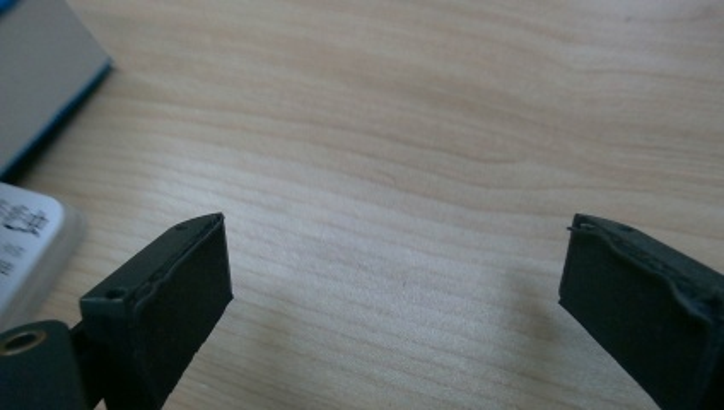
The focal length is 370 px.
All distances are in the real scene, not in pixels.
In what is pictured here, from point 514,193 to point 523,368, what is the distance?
2.12 inches

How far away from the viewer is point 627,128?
0.131 meters

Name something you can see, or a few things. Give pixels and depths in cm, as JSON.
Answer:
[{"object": "magazines", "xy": [33, 94], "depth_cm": 13.1}]

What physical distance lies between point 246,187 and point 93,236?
0.055m

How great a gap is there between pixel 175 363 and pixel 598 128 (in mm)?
146

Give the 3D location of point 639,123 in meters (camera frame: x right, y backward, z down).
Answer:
(0.100, -0.131, -0.029)

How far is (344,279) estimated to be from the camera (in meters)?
0.115

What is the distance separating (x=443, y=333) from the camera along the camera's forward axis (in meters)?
0.107

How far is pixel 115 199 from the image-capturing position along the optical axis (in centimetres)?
13.3

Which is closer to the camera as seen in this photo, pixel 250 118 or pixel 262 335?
pixel 262 335

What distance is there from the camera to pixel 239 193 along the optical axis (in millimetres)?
130

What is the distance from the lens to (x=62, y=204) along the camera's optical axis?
12.2cm

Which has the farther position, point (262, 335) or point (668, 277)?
point (262, 335)

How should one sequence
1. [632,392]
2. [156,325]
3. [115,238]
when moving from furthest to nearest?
[115,238] > [632,392] > [156,325]

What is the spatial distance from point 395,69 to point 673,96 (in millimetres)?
103

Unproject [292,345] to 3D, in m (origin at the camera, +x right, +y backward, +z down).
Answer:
(-0.020, -0.108, 0.041)

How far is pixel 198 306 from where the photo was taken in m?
0.076

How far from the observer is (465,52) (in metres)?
0.150
